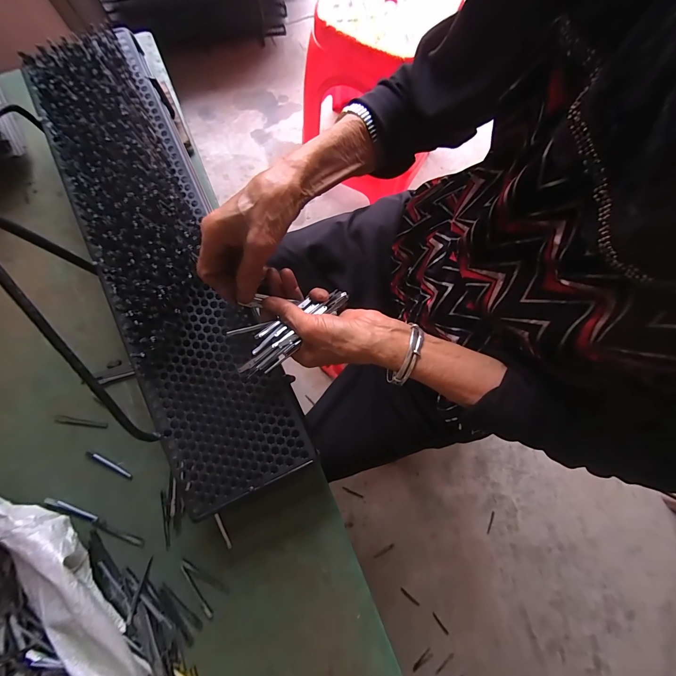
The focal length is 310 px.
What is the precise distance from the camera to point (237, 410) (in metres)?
0.338

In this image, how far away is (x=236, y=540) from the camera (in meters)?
0.370

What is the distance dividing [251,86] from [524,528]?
1875mm

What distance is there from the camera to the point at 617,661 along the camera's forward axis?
2.968ft

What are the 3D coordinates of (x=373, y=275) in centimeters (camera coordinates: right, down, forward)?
(5.6, -9.8, 49.2)

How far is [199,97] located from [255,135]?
27.7cm

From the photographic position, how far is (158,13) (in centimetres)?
104.7

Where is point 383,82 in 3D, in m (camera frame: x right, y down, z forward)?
(0.049, -0.273, 0.333)

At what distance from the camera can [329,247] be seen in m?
0.506

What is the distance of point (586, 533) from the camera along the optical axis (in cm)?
96.1

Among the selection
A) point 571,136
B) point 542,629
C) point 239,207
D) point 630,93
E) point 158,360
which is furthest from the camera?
point 542,629

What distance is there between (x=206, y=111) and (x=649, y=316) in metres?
1.482

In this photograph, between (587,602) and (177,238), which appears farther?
(587,602)

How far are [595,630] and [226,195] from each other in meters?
1.802

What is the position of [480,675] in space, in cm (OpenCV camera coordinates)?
(40.2, 95.5, 88.3)

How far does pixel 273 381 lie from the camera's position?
1.117ft

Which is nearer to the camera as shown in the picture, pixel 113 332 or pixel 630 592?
pixel 113 332

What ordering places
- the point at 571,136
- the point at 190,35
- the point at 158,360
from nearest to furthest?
the point at 571,136, the point at 158,360, the point at 190,35

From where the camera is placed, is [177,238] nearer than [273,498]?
Yes

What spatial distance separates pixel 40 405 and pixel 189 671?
35.5 centimetres

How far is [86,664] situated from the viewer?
0.971 ft

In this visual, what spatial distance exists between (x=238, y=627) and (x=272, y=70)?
170.7 cm

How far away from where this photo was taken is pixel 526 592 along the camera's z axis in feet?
2.880
